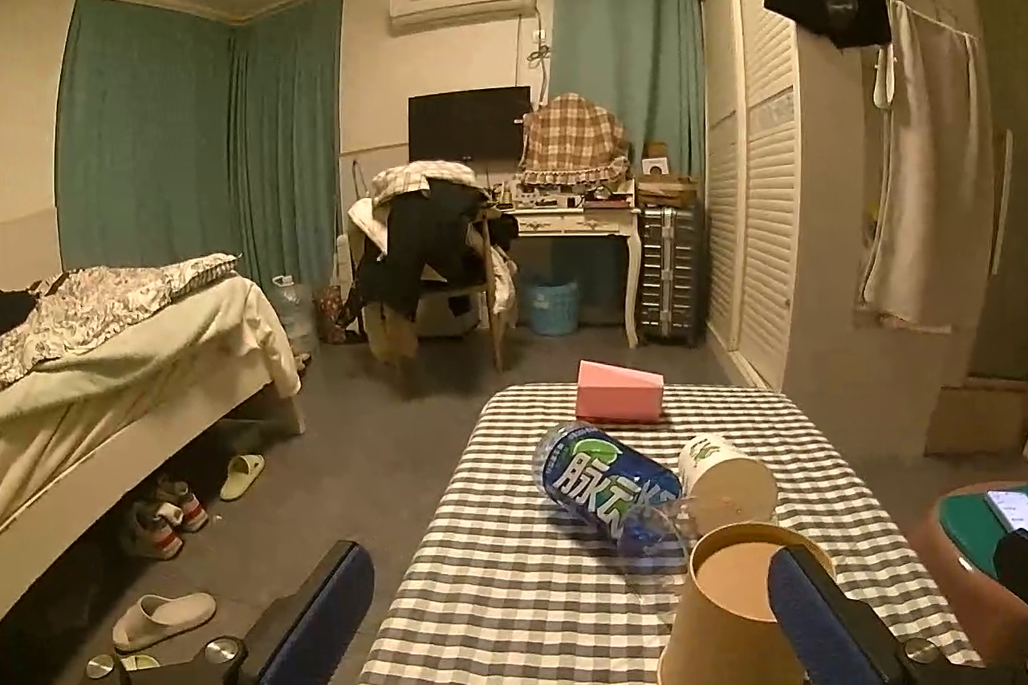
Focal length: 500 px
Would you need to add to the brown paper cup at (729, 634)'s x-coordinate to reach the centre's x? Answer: No.
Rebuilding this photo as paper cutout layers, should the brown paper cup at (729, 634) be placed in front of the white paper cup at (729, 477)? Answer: Yes.
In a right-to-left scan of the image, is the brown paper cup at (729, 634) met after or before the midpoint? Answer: Before.
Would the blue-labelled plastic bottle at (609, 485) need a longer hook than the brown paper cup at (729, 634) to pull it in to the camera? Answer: Yes.
